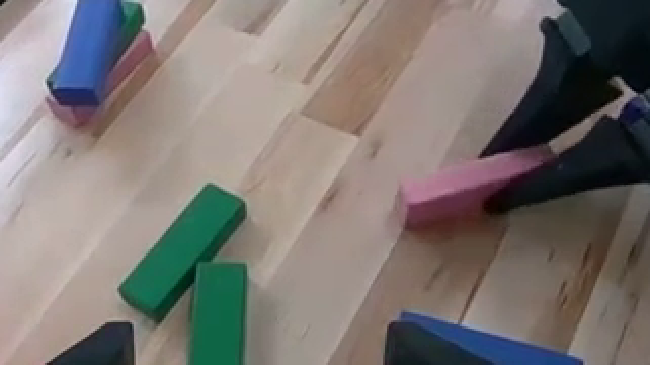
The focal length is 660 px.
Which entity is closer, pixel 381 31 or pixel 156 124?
pixel 156 124

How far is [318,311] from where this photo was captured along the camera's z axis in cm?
31.0

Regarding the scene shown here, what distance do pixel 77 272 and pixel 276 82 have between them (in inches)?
6.35

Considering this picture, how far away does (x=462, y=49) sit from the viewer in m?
0.409

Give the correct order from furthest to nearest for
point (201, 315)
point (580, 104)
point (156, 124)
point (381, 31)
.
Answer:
point (381, 31)
point (156, 124)
point (580, 104)
point (201, 315)

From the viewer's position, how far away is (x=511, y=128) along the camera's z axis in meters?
0.343

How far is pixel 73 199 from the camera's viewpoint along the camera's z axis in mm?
346

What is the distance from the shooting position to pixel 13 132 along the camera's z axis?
37.3 cm

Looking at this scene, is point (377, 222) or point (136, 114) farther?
point (136, 114)

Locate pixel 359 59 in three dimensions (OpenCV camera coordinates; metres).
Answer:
(0.018, -0.072, 0.405)

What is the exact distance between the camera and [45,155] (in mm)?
363

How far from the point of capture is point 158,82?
1.300ft

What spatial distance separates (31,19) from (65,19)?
2.5 cm

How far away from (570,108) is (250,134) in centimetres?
15.9

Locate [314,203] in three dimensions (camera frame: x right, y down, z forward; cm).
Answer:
(-0.6, 1.1, 34.5)

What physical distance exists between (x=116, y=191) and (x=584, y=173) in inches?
8.97

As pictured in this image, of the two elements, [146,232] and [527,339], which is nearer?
[527,339]

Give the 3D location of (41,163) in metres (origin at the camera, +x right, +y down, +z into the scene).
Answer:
(-0.163, -0.012, 0.360)

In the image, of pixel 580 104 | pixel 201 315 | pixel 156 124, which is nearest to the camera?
pixel 201 315

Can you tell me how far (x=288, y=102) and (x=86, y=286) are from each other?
156mm

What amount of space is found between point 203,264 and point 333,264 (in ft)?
0.209

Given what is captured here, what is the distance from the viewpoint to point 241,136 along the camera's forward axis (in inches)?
14.60

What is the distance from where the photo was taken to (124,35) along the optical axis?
38.2 centimetres
